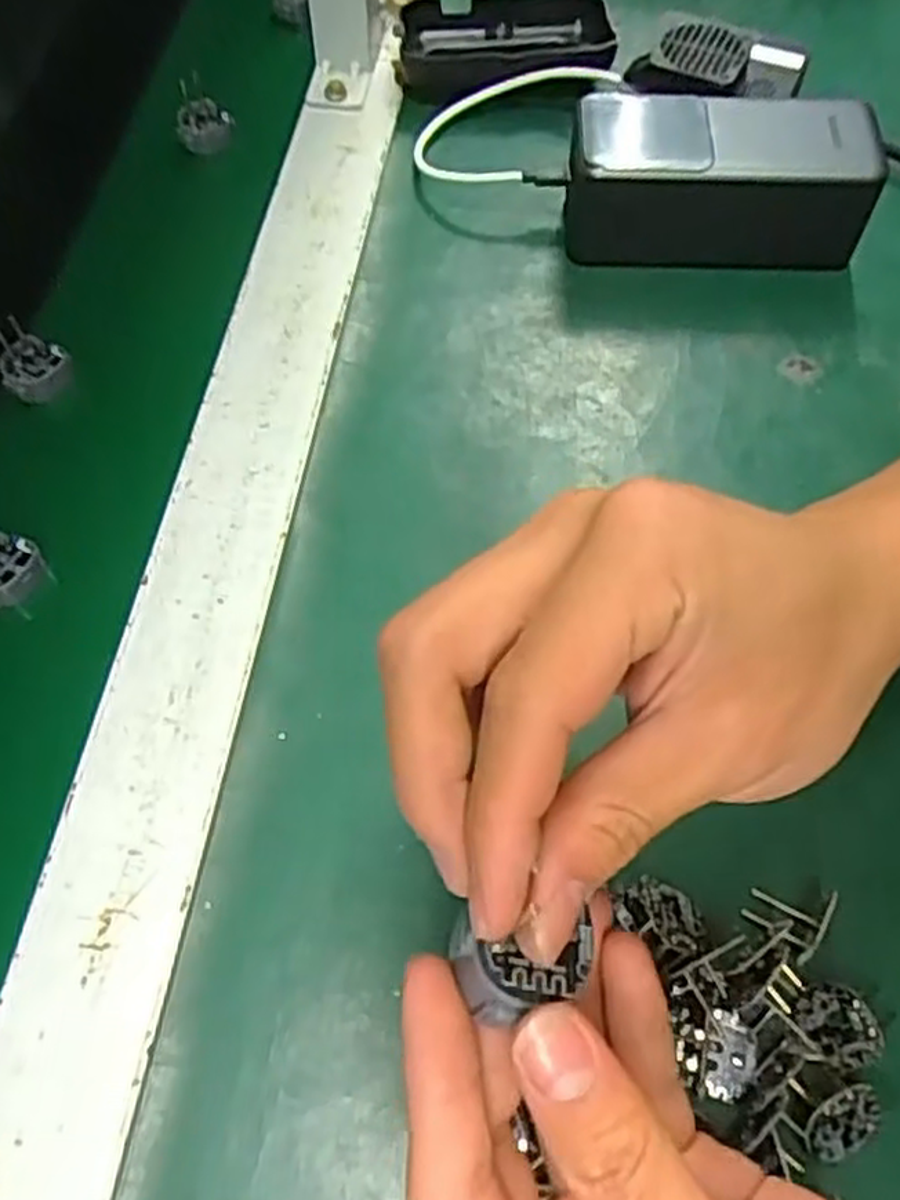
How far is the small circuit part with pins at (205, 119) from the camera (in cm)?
48.0
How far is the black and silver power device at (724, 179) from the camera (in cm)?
42.0
